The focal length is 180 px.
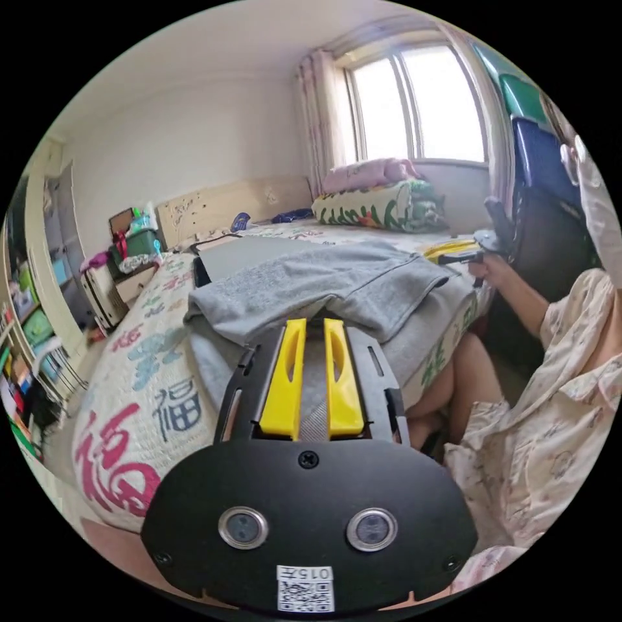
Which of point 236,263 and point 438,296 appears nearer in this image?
point 438,296

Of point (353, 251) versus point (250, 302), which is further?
point (353, 251)

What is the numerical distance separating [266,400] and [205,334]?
0.328 m

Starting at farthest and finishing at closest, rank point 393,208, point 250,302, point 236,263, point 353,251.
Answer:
point 393,208 > point 236,263 > point 353,251 > point 250,302

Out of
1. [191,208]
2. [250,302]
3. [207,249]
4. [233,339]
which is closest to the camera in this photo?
[233,339]

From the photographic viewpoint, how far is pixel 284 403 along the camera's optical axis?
69 mm

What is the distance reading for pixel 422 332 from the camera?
0.274 metres

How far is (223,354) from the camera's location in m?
0.278

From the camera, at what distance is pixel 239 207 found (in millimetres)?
2131

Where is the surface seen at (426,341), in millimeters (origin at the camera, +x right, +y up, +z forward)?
(187, -39, 268)

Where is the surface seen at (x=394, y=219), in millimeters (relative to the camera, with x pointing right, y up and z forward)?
(536, 653, 1049)

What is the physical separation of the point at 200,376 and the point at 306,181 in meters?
3.227

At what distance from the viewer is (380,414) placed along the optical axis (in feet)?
0.212

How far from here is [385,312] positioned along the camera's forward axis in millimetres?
273

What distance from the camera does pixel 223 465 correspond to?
0.135 feet

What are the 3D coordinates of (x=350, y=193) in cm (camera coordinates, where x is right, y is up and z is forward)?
(30.5, 103.4, 129.5)

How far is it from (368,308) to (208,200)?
8.773 ft

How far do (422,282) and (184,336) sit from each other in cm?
51.2

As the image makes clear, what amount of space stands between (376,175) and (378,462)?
159.9 cm

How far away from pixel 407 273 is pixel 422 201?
3.860 feet

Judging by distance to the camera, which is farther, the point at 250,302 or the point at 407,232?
the point at 407,232

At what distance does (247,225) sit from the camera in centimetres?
213.8

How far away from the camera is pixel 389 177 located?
41.10 inches
